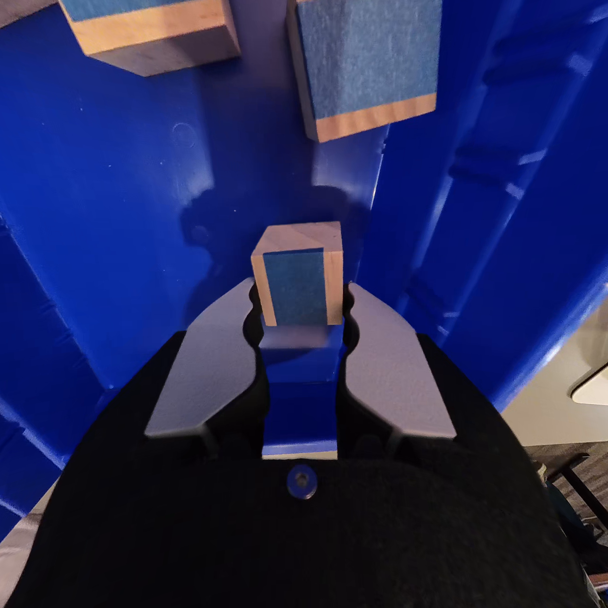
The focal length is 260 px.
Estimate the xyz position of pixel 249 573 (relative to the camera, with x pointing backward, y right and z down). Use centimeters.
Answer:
(-3.8, -0.8, 4.0)

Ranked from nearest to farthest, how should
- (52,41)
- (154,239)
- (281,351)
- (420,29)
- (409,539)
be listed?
(409,539) < (420,29) < (52,41) < (154,239) < (281,351)

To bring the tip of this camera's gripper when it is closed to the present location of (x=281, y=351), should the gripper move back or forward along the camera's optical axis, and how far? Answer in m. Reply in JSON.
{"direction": "forward", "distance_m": 0.053}

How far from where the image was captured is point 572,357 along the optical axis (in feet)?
0.958

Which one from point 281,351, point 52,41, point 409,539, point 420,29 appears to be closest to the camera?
point 409,539

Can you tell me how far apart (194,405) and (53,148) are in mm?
130

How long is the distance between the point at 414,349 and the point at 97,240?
160 millimetres

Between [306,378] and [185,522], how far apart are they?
0.581ft

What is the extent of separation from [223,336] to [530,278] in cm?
9.0

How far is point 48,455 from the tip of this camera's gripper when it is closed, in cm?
18.6

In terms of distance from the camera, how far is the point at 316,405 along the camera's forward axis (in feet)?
0.674

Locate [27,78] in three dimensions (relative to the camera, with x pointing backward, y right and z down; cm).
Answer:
(-9.7, -10.5, -8.6)

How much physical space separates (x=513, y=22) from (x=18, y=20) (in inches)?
6.13

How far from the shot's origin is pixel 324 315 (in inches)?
4.68

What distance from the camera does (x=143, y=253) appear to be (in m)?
0.140

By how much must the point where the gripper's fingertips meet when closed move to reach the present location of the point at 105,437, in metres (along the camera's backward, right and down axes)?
(0.084, -0.045, 0.041)

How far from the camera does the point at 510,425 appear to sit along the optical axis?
1.219 feet

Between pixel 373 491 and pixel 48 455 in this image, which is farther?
pixel 48 455

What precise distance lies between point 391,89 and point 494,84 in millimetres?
27

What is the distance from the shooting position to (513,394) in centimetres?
7.2

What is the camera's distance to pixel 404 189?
0.109 m

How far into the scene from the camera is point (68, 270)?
141mm

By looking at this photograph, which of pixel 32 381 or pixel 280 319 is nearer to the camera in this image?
pixel 280 319

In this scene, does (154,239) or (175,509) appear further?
(154,239)

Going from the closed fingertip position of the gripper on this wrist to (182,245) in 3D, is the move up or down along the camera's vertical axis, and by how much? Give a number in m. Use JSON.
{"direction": "up", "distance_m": 0.022}

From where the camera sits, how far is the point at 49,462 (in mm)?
157

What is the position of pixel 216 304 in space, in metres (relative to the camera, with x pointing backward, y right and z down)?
(-0.104, -0.036, 0.000)
